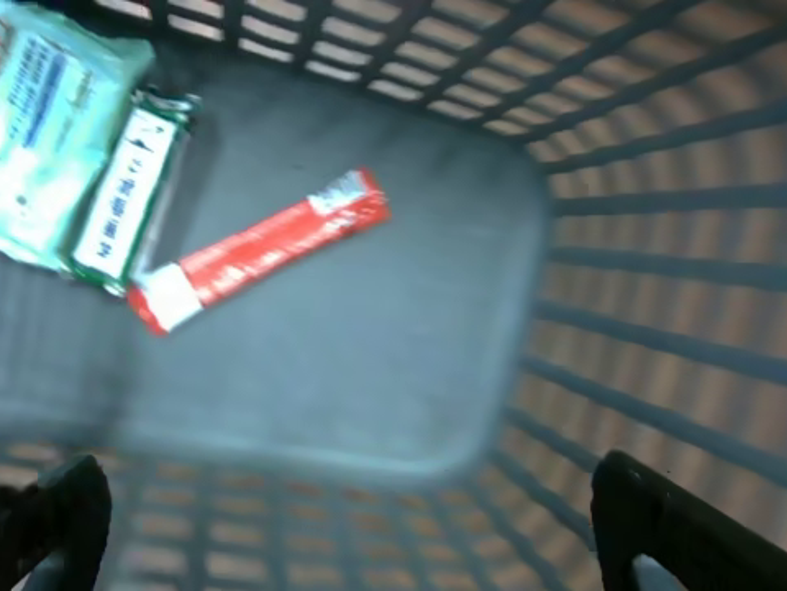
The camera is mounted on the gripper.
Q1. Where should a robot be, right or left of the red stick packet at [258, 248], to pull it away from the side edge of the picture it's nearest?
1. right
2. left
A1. 1

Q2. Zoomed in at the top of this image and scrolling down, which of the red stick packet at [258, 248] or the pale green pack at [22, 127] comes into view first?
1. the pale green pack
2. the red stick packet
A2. 1

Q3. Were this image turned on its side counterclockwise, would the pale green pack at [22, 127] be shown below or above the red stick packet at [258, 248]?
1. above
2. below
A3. 2

